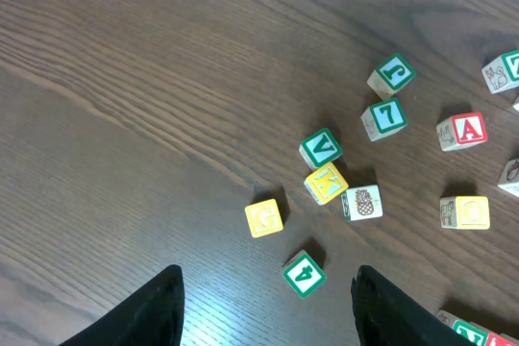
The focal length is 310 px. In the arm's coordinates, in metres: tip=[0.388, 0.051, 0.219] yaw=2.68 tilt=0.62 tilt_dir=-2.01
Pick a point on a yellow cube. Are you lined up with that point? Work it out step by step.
Yellow cube: at (326, 184)
Spot straight below the gripper: (268, 242)
Offset right in the image ≈ 0.055 m
Offset up in the image ≈ 0.056 m
Image right, in the arm's axes = (cos(yaw), sin(yaw)) = (cos(2.68), sin(2.68)) = (-0.895, 0.445)
Image up, in the arm's axes = (-sin(yaw), cos(yaw)) = (-0.445, -0.895)
Move = offset right × image right + offset up × image up = 0.055 × (-0.895, 0.445) + 0.056 × (-0.445, -0.895) = (-0.074, -0.026) m
New position = tip + move = (0.388, 0.051) + (-0.074, -0.026) = (0.314, 0.025) m
Distance to move = √((-0.074)² + (-0.026)²) = 0.078 m
Lined up (within 0.02 m)? 0.078 ≥ 0.02, so no
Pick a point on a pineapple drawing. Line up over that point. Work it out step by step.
Pineapple drawing: at (362, 196)
Spot straight below the gripper: (268, 242)
Offset right in the image ≈ 0.088 m
Offset up in the image ≈ 0.045 m
Image right, in the arm's axes = (cos(yaw), sin(yaw)) = (cos(2.68), sin(2.68)) = (-0.895, 0.445)
Image up, in the arm's axes = (-sin(yaw), cos(yaw)) = (-0.445, -0.895)
Move = offset right × image right + offset up × image up = 0.088 × (-0.895, 0.445) + 0.045 × (-0.445, -0.895) = (-0.099, -0.001) m
New position = tip + move = (0.388, 0.051) + (-0.099, -0.001) = (0.289, 0.050) m
Distance to move = √((-0.099)² + (-0.001)²) = 0.099 m
Lined up already (within 0.02 m)? 0.099 ≥ 0.02, so no
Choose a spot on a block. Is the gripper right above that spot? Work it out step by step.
Block: at (511, 68)
Spot straight below the gripper: (268, 242)
Offset right in the image ≈ 0.238 m
Offset up in the image ≈ 0.170 m
Image right, in the arm's axes = (cos(yaw), sin(yaw)) = (cos(2.68), sin(2.68)) = (-0.895, 0.445)
Image up, in the arm's axes = (-sin(yaw), cos(yaw)) = (-0.445, -0.895)
Move = offset right × image right + offset up × image up = 0.238 × (-0.895, 0.445) + 0.170 × (-0.445, -0.895) = (-0.289, -0.046) m
New position = tip + move = (0.388, 0.051) + (-0.289, -0.046) = (0.099, 0.005) m
Distance to move = √((-0.289)² + (-0.046)²) = 0.293 m
Lined up (within 0.02 m)? 0.293 ≥ 0.02, so no
